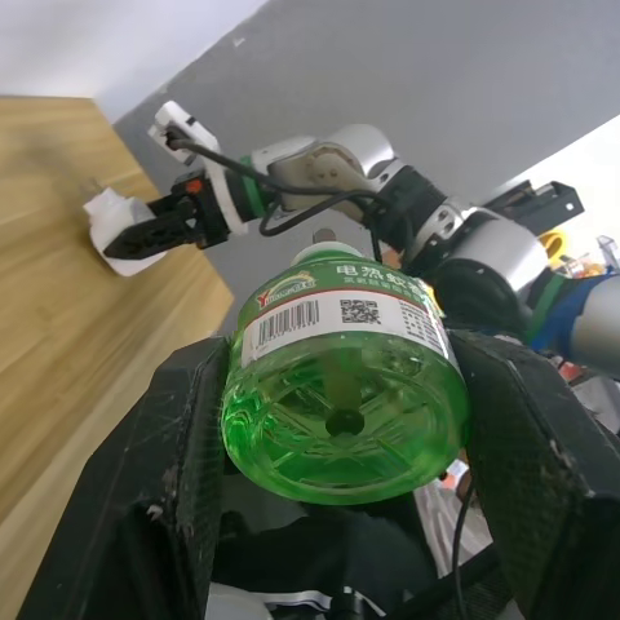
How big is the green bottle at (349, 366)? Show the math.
True span ≈ 4.9 cm
Edges: (335, 503), (361, 254)
Apparent span = √((361 − 335)² + (503 − 254)²) = 250 px
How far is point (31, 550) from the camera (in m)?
0.30
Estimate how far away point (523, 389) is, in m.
0.07
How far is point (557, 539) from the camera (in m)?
0.06
